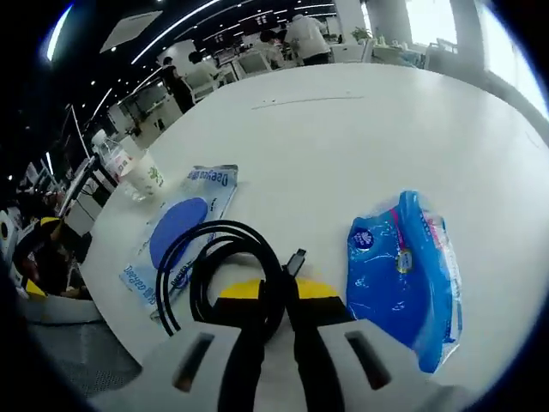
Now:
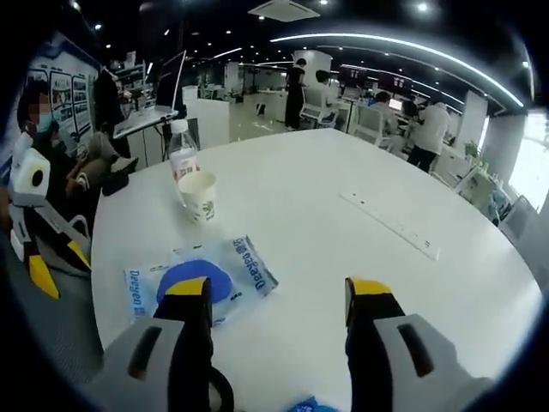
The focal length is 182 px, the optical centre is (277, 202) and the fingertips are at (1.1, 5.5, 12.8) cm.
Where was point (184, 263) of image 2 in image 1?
[159, 222]
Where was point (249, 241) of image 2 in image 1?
[198, 166]
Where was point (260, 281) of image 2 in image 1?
[223, 177]
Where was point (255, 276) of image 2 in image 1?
[217, 178]
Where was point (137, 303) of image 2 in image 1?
[143, 288]
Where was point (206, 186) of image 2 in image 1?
[141, 157]
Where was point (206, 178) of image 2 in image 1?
[139, 157]
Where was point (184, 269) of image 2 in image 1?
[162, 228]
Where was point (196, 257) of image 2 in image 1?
[165, 211]
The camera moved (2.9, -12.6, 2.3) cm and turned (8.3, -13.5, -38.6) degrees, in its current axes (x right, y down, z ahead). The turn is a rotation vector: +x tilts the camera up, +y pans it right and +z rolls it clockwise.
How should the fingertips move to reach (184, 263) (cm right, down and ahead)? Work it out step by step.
In image 1: (159, 222)
Lens distortion: too large to triangulate
Depth by eye ≈ 23.6 cm
Right of the camera ≈ -13.9 cm
Down from the camera ≈ 9.1 cm
Offset = (right, down, depth) − fingertips = (-13.9, 9.1, 23.6) − (1.1, 5.5, 12.8) = (-15.0, 3.6, 10.8) cm
Between the fingers? no
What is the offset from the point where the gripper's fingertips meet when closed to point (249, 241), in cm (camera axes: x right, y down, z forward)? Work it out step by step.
In image 1: (198, 166)
Lens distortion: too large to triangulate
Depth by eye ≈ 27.6 cm
Right of the camera ≈ -4.4 cm
Down from the camera ≈ 6.1 cm
Offset = (right, down, depth) − fingertips = (-4.4, 6.1, 27.6) − (1.1, 5.5, 12.8) = (-5.5, 0.6, 14.8) cm
Between the fingers? no
